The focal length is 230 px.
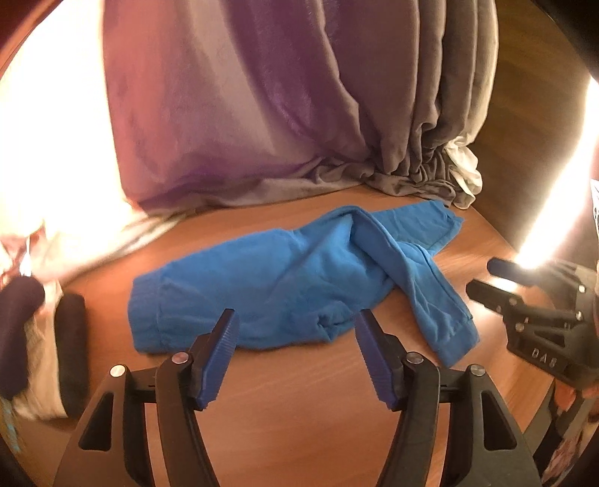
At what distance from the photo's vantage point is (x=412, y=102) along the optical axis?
297 millimetres

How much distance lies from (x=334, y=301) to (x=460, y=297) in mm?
220

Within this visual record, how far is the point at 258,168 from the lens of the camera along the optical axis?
0.41 metres

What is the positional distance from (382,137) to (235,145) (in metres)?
0.28

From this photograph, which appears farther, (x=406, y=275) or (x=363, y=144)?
(x=363, y=144)

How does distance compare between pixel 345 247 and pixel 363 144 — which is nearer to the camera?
pixel 345 247

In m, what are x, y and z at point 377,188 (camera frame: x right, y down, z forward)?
(0.190, -0.153, 0.505)

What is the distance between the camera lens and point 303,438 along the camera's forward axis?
0.19 m

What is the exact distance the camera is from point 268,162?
1.336 ft

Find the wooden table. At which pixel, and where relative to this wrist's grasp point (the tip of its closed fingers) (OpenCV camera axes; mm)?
(300, 393), offset (3, 124, 93)

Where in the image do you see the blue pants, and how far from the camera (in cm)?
(285, 285), 28.0 cm

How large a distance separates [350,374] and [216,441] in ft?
0.58

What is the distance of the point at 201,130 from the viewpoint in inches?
10.90

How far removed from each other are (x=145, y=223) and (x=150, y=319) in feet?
0.78

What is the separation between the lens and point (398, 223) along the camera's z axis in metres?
0.42

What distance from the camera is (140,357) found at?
0.754 feet

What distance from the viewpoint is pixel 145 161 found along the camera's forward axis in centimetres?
29.5

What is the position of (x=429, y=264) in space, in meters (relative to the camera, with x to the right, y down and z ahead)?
(0.218, 0.019, 0.334)

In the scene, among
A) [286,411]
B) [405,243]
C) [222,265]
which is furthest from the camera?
[405,243]
